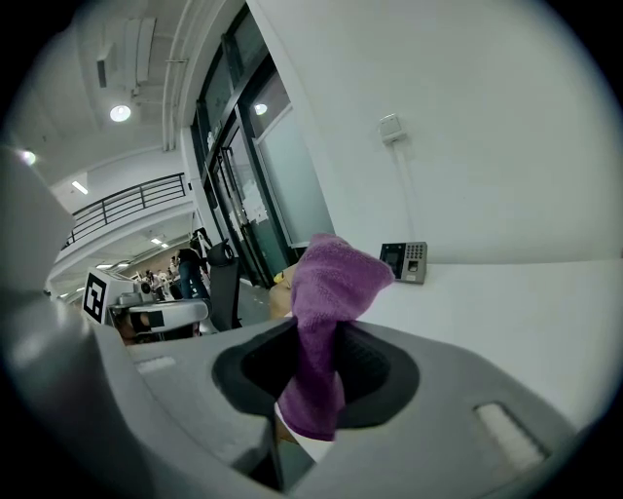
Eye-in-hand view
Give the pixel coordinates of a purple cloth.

(329, 278)

